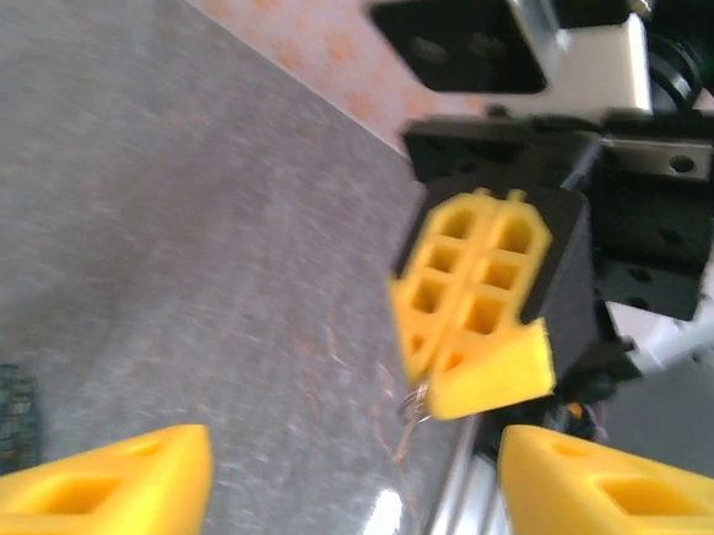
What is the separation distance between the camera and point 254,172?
0.55 m

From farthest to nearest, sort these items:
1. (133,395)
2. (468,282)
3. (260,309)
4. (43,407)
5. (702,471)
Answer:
(702,471) > (260,309) > (133,395) > (43,407) > (468,282)

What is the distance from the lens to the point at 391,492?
16.29 inches

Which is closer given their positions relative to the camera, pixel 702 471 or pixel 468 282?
pixel 468 282

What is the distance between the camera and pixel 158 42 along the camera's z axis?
609 millimetres

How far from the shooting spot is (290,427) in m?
0.41

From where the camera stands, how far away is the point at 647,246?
157 mm

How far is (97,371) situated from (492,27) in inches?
14.64

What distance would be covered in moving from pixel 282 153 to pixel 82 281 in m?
0.28

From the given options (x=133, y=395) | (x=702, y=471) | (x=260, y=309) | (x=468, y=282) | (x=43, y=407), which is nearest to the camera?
(x=468, y=282)

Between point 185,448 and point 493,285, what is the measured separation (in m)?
0.10

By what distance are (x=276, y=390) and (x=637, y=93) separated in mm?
354

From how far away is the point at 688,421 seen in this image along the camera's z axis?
0.62 meters

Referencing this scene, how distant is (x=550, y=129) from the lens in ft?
0.52

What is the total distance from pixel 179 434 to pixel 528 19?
0.12 metres

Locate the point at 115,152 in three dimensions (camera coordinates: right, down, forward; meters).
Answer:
(-0.248, -0.118, 0.488)

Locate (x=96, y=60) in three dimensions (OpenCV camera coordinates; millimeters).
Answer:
(-301, -239, 548)

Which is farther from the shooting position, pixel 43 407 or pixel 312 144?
pixel 312 144

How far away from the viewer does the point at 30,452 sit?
0.26 meters

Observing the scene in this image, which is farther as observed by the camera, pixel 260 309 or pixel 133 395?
pixel 260 309

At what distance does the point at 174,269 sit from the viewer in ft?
1.46

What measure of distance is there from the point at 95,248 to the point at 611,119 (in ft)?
1.36

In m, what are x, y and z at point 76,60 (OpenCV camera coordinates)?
(-0.317, -0.234, 0.535)
